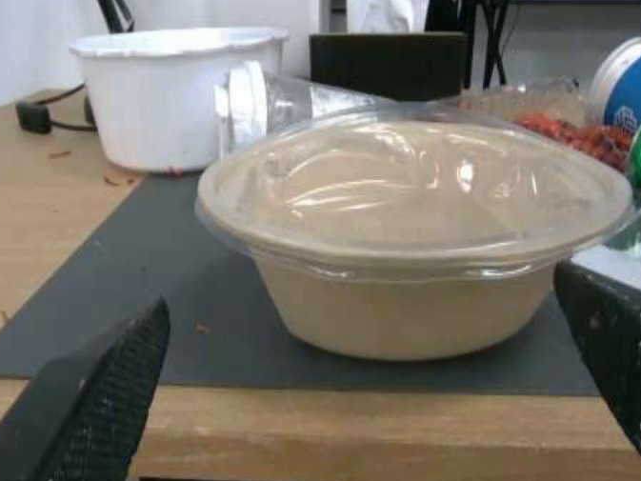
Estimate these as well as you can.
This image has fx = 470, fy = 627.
Operator: I need to know: is pixel (460, 427) nearer the camera than the plate at pixel (415, 222) is? Return a boolean.
Robot: true
Operator: Looking at this photo, is pixel (369, 139) or pixel (67, 123) farther from where the picture was taken? Reply in plain English.
Robot: Measured from the camera, the farther of pixel (369, 139) and pixel (67, 123) is pixel (67, 123).
Operator: Which of these two is further from the camera: pixel (381, 254), pixel (591, 7)? Reply in plain English.
Robot: Comparing pixel (591, 7) and pixel (381, 254), the more distant object is pixel (591, 7).
Operator: How far does the plate at pixel (415, 222) sit from pixel (67, 123)? Reply in plain English.
Robot: In the real scene, pixel (67, 123) and the plate at pixel (415, 222) are separated by 539 millimeters, point to point.
Operator: how about pixel (276, 160), is it farther than 100 millimeters from the camera
Return a boolean.
Robot: true
Operator: How far from the camera would you say pixel (323, 196) is? Reply in plain English.
Robot: From the look of it, pixel (323, 196) is 258 millimeters from the camera.
Operator: How far is pixel (381, 254) from pixel (591, 7)? Reply in plain English.
Robot: Measured in 3D, the distance from pixel (381, 254) to pixel (591, 7) is 2949 millimeters.
